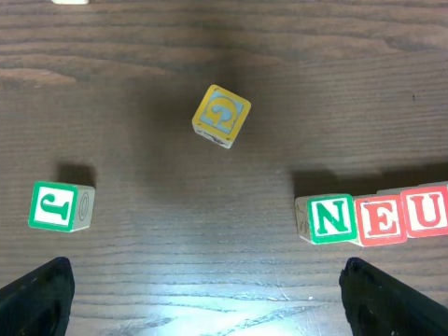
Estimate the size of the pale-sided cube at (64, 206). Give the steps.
Actual size ≈ 3.8 cm
Edges: (32, 203), (91, 210)
Size in the image = √((91 − 32)² + (210 − 203)²) = 59 px
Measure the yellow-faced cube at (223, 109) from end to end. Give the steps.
Actual size ≈ 3.3 cm
Edges: (209, 138), (232, 93)
Size in the image = √((232 − 209)² + (138 − 93)²) = 51 px
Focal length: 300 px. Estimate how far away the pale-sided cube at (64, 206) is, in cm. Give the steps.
Distance = focal length × actual size / size in the image = 300 × 3.8 / 59 = 19.3 cm
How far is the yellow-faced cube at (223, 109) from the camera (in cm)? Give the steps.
Distance = focal length × actual size / size in the image = 300 × 3.3 / 51 = 19.4 cm
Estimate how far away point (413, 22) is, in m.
0.230
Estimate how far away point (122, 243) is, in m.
0.223
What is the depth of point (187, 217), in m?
0.223
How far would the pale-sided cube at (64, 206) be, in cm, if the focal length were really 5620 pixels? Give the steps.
Distance = focal length × actual size / size in the image = 5620 × 3.8 / 59 = 362.0 cm
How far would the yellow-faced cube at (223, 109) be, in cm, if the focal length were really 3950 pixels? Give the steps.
Distance = focal length × actual size / size in the image = 3950 × 3.3 / 51 = 255.6 cm
